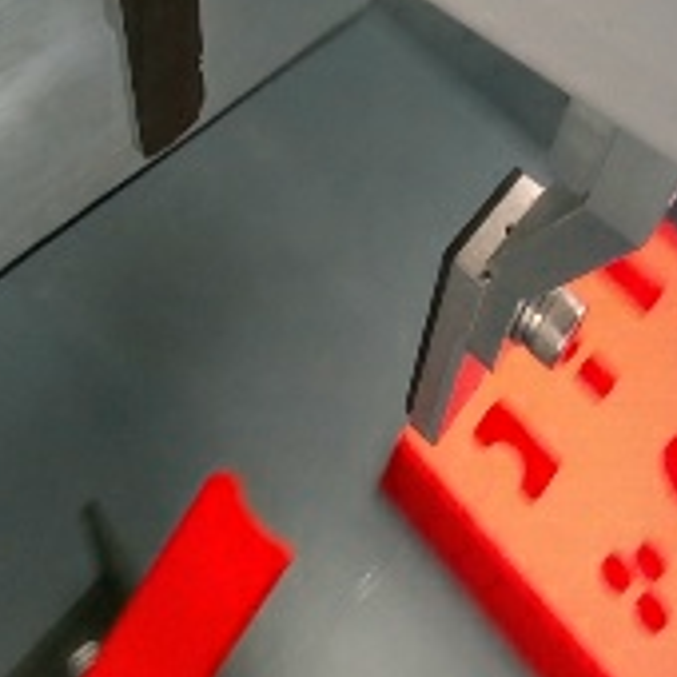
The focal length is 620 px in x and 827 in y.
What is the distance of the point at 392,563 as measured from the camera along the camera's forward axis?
1.176 feet

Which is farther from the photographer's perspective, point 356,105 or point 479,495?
point 356,105

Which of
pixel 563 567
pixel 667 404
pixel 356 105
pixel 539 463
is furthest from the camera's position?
pixel 356 105

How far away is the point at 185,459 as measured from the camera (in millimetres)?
358

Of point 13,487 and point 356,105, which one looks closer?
point 13,487

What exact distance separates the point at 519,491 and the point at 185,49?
0.255 meters

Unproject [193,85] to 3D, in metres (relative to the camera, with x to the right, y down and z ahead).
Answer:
(-0.037, -0.048, 0.154)

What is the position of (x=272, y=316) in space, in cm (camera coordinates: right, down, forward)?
(-4.4, -1.1, 41.5)

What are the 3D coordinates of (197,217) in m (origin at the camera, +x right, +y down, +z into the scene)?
(-0.102, -0.066, 0.440)

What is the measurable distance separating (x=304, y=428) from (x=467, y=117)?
27.2cm

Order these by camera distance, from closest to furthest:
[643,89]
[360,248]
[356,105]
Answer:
[643,89]
[360,248]
[356,105]

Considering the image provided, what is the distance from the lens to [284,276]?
1.417ft

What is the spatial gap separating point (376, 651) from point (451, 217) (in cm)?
25.6

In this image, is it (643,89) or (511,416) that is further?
(511,416)

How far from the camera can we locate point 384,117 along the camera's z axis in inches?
20.60

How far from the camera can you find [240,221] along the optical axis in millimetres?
445

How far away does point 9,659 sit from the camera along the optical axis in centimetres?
29.2

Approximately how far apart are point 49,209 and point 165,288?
0.088m

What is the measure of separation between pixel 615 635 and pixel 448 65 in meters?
0.385

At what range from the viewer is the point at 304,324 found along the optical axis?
1.371 ft

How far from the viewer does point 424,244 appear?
47.0 centimetres

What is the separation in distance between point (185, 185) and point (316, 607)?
24.6 cm

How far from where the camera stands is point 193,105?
0.157 m
